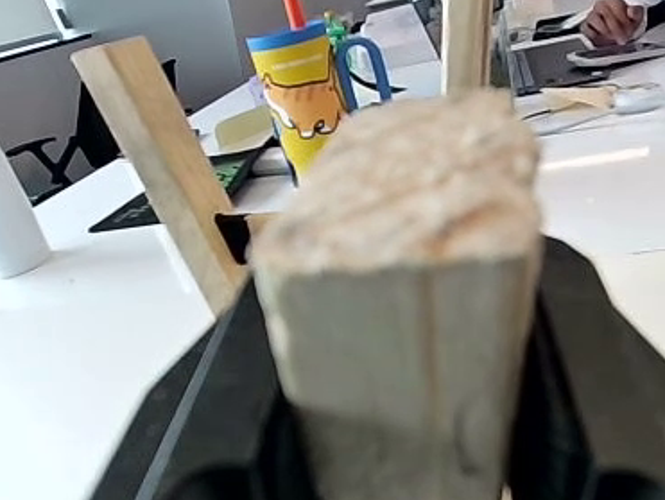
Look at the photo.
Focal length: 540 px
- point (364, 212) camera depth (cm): 6.4
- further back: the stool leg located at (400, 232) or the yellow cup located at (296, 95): yellow cup
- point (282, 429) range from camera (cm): 6.4
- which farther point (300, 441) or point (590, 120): point (590, 120)
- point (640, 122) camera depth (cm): 62.2
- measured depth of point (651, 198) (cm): 46.3
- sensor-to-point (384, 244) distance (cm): 5.9
